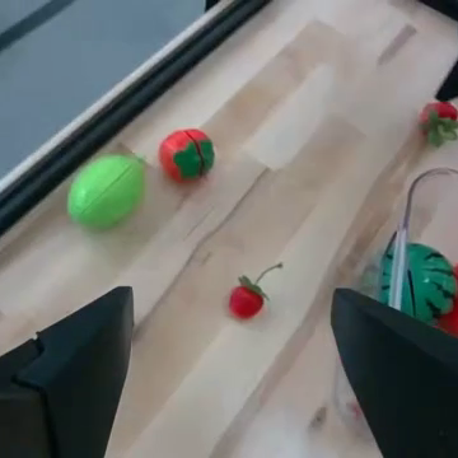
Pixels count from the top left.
To decrease the gap between the small strawberry at (440, 122) and the green fruit at (107, 191) by moving only the small strawberry at (440, 122), do I sweep it right or left in the image?
Left
If a hook dragged the small strawberry at (440, 122) horizontally until it reached the nearer side edge of the picture, would it move right or left?
Right
Does dragging the green fruit at (107, 191) leftward take it away from the middle of the image?
Yes
In a y-up frame laid over the photo, is the y component of the offset vector from the green fruit at (107, 191) toward the small strawberry at (440, 122) negative or positive?
Positive
